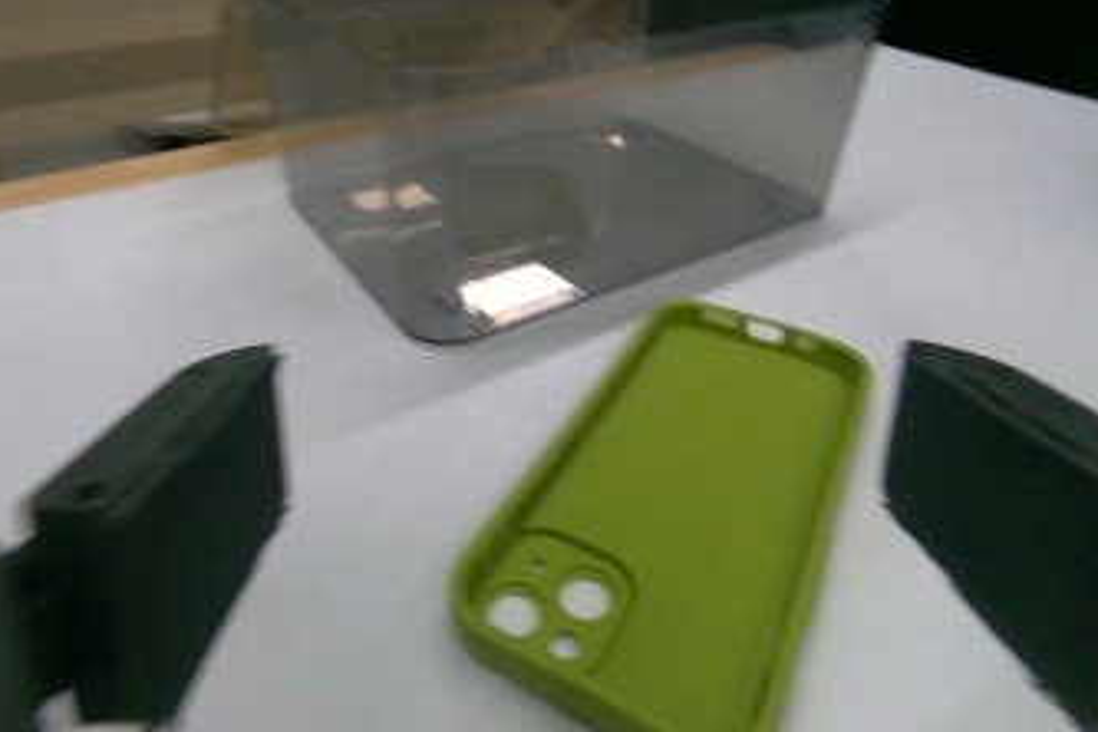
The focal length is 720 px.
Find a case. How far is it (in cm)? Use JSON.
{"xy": [674, 499], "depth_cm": 20.0}
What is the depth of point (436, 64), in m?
0.376
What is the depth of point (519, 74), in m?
0.211
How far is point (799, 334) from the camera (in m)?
0.250
